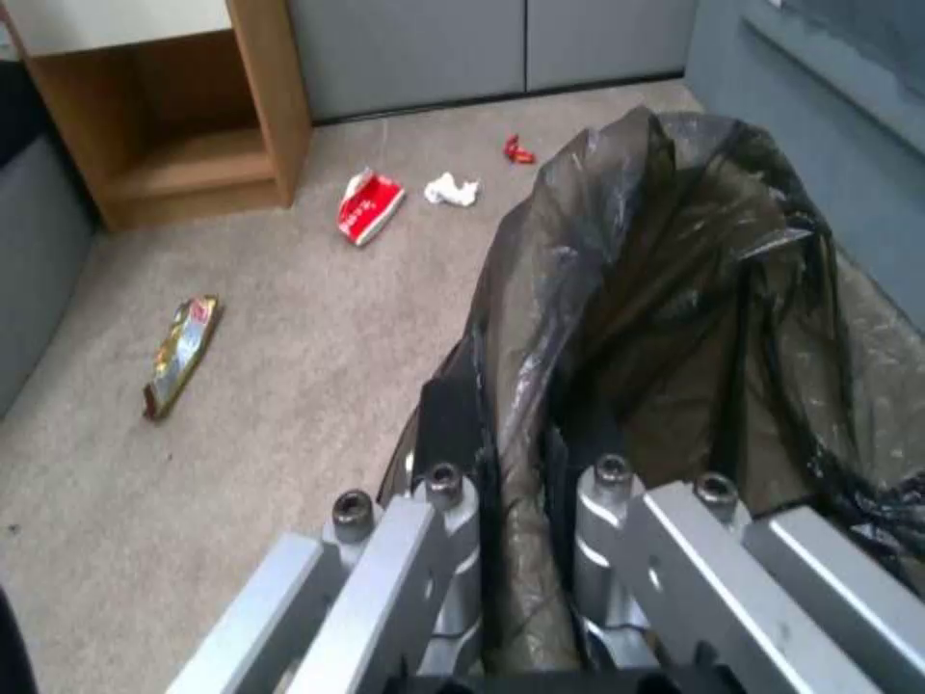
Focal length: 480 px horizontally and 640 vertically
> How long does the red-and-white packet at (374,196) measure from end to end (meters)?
0.146
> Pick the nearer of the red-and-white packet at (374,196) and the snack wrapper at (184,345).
snack wrapper
